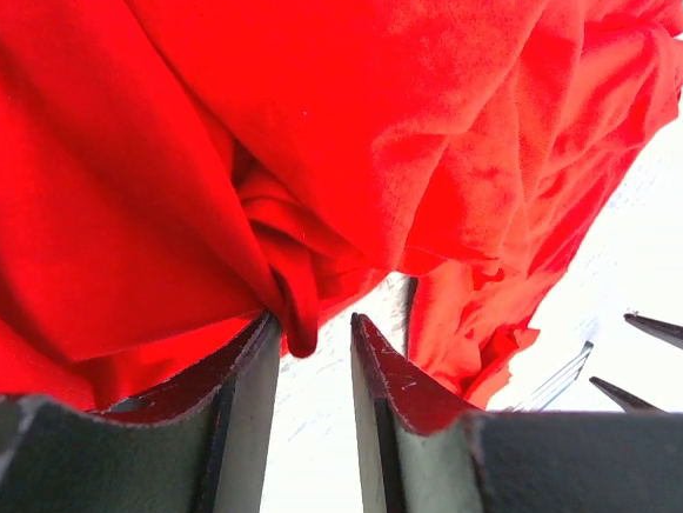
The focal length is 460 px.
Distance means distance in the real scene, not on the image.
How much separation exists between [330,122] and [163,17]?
0.050 meters

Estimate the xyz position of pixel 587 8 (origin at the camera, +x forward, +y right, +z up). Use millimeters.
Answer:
(239, 126, 127)

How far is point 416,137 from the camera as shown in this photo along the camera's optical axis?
0.458ft

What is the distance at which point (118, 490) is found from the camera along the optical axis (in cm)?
4.5

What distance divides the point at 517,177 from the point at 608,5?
5.20 inches

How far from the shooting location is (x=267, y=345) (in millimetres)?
113

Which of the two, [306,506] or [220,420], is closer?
[220,420]

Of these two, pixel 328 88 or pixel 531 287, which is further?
pixel 531 287

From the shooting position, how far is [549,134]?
0.710 ft

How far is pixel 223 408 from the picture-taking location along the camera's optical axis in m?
0.076

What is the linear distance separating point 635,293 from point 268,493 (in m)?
0.563

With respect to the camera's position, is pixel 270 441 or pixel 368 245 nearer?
pixel 368 245

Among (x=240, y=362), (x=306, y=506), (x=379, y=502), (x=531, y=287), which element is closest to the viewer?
(x=379, y=502)

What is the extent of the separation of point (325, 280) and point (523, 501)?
139 millimetres

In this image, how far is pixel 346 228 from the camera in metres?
0.143

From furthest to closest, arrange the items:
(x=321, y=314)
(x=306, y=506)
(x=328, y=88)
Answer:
1. (x=306, y=506)
2. (x=321, y=314)
3. (x=328, y=88)

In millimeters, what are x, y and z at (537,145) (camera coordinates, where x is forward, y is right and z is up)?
(218, 92, 52)

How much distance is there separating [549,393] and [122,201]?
2.240ft

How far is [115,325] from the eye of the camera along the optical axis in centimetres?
14.5

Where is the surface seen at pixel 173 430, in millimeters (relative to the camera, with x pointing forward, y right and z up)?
(54, -20, -21)

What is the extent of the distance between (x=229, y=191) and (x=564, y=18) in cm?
14.7

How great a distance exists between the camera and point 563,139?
257mm

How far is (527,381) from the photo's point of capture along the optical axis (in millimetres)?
553
